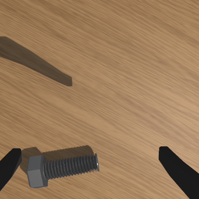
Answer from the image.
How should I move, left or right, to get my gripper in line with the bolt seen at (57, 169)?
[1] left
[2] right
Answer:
[1]
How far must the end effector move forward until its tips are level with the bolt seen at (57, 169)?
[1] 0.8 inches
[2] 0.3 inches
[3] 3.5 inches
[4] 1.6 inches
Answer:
[3]
